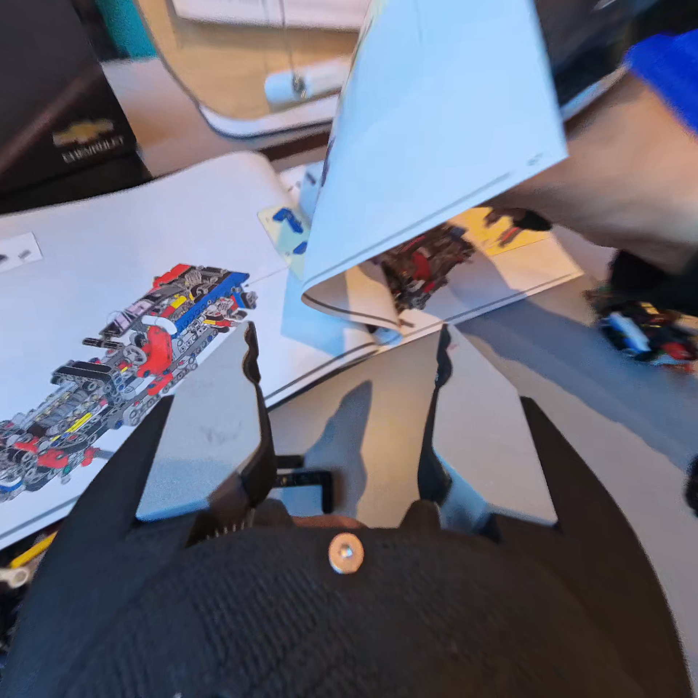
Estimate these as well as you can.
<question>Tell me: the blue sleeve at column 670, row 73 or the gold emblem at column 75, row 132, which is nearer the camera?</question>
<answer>gold emblem</answer>
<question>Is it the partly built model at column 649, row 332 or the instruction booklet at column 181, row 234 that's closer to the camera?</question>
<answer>instruction booklet</answer>
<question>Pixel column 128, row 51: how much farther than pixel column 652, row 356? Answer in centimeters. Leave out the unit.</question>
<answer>87.2</answer>
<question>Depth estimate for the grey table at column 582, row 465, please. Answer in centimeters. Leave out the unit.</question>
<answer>6.8</answer>
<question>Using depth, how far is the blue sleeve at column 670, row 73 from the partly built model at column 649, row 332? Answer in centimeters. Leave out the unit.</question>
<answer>42.8</answer>
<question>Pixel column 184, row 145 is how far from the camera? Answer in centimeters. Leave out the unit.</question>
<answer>26.9</answer>
